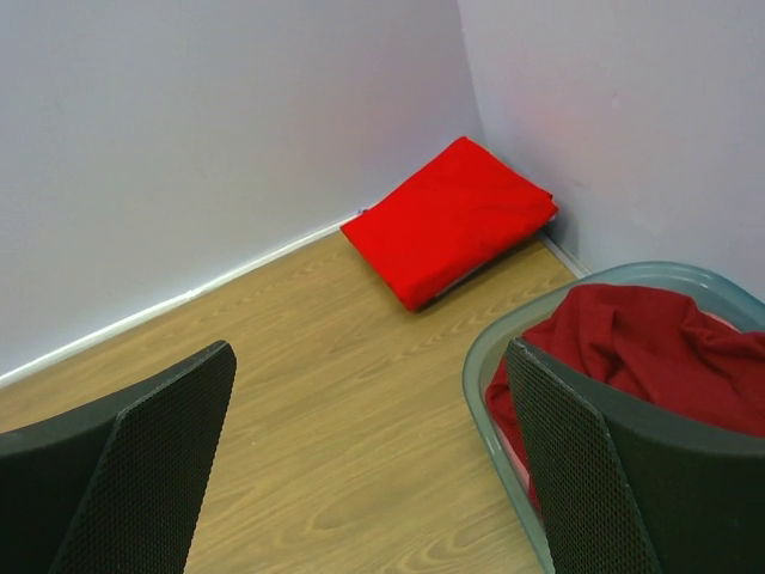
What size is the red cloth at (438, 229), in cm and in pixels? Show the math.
True span ≈ 22.5 cm
Edge pixels: (379, 274), (513, 172)
Span in the image = √((513 − 379)² + (274 − 172)²) = 168 px
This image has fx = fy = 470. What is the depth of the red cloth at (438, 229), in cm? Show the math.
Distance = focal length × true span / span in the image = 470 × 22.5 / 168 = 62.9 cm
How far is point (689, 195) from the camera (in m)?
0.399
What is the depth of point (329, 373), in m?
0.571
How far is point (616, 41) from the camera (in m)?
0.404
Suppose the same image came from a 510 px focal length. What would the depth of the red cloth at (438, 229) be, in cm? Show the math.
Distance = focal length × true span / span in the image = 510 × 22.5 / 168 = 68.3 cm
